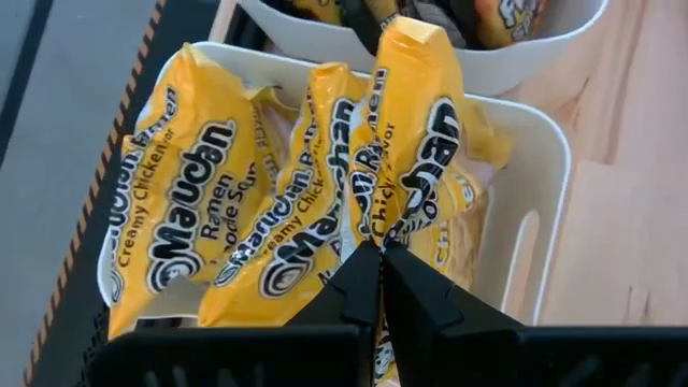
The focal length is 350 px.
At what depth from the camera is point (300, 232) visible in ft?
0.473

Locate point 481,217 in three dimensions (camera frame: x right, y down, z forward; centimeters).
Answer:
(8.7, 1.3, 22.6)

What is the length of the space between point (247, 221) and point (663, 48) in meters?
0.280

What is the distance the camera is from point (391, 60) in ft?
0.348

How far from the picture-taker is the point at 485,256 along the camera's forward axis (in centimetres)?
22.5

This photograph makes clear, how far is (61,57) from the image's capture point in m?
1.241

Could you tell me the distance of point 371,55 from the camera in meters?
0.192

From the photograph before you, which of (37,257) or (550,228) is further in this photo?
(37,257)

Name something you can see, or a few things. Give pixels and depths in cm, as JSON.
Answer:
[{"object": "yellow packet", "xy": [414, 161], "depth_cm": 10.1}]

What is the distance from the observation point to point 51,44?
1.254 metres

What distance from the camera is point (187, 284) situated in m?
0.158

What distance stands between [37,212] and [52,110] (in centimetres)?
36.5

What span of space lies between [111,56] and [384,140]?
1.472 m

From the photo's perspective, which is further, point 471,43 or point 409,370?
point 471,43

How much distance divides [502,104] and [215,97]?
0.125 metres

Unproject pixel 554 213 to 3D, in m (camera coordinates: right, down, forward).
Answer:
(0.090, 0.007, 0.149)

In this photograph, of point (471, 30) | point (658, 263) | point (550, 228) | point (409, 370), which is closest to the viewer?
point (409, 370)

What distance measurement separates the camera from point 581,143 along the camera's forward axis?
224mm
